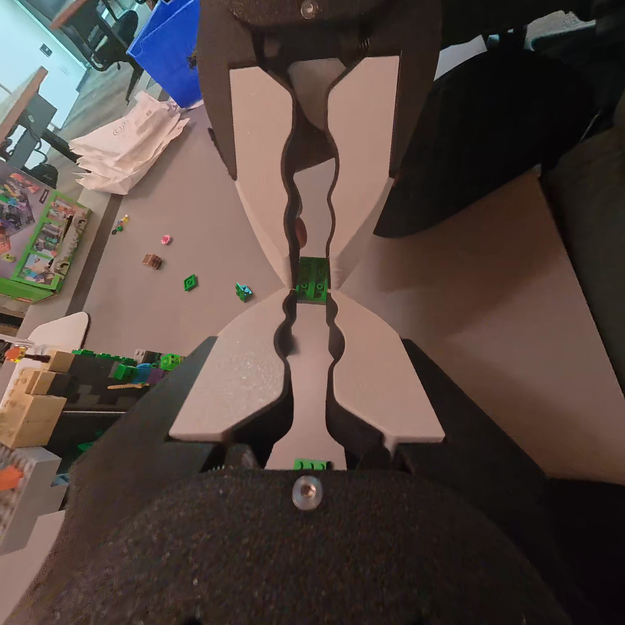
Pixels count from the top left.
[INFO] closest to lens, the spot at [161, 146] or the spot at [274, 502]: The spot at [274, 502].
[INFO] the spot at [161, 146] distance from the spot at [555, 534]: 25.1 inches.
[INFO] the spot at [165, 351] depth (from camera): 11.4 inches.
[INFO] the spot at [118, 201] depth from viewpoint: 19.1 inches.
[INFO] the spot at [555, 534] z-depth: 4.6 inches.
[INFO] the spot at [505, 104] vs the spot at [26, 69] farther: The spot at [26, 69].
